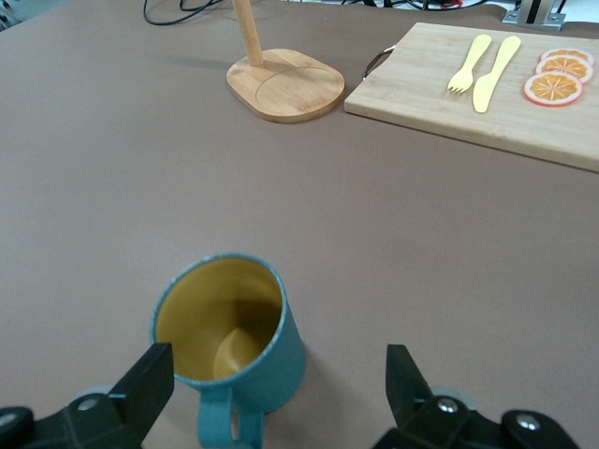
Input: Which has the larger distance to the camera, the bamboo cutting board located at (x=421, y=84) or the cup located at (x=235, y=327)?
Output: the bamboo cutting board
Input: What is the depth value of the rack located at (x=285, y=84)? I need it in millimetres.
Output: approximately 529 millimetres
Input: Work out how far the surface at (x=65, y=228) is from the camera's viewpoint. I need it in millimetres.
Output: approximately 423 millimetres
Input: I want to know how far the surface at (x=45, y=186) is from the camera. I need it in millimetres.
Output: approximately 481 millimetres
Input: Estimate the camera's range to the surface at (x=268, y=315). I need it in millimetres.
Output: approximately 299 millimetres
